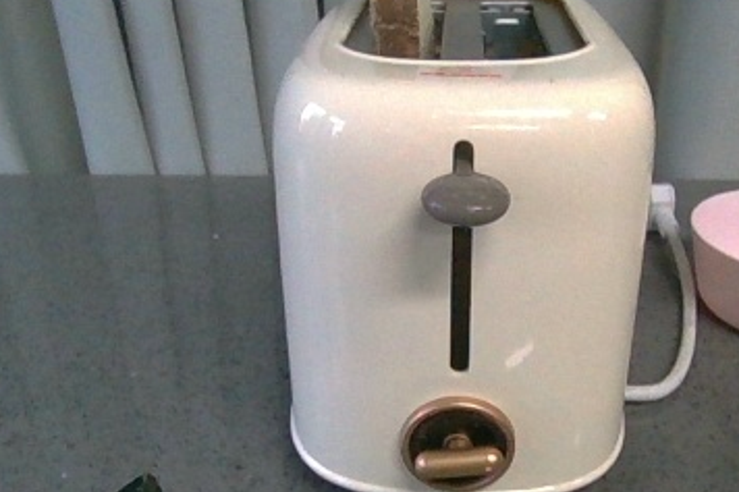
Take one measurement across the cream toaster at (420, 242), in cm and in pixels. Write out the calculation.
Real size ≈ 12.0 cm
Edge pixels: (281, 242), (642, 242)
Size in the image = 642 - 281 = 361 px
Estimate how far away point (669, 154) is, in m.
0.65
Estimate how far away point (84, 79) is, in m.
0.62
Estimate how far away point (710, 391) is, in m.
0.39
